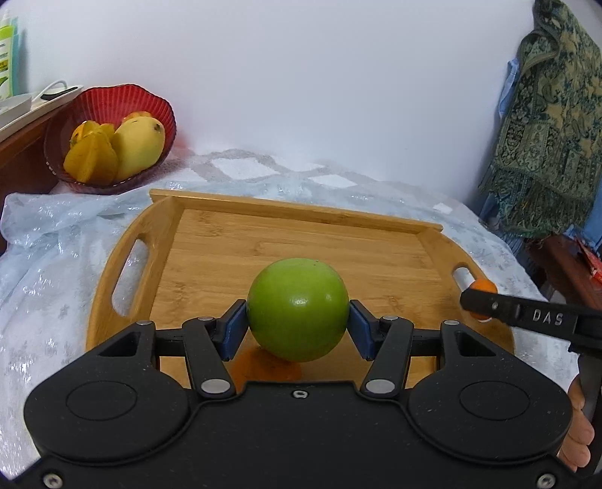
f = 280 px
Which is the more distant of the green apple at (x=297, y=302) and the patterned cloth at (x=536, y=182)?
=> patterned cloth
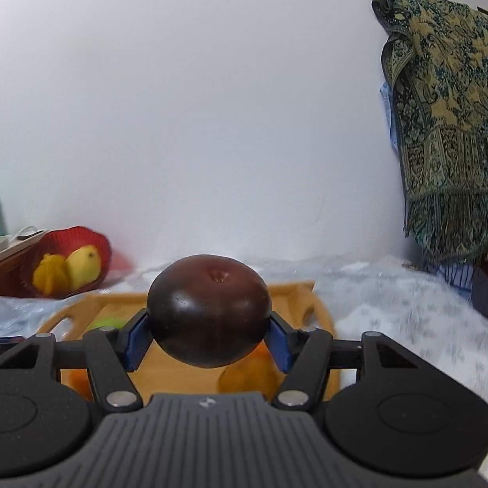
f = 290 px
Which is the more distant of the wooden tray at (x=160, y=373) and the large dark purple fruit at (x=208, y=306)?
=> wooden tray
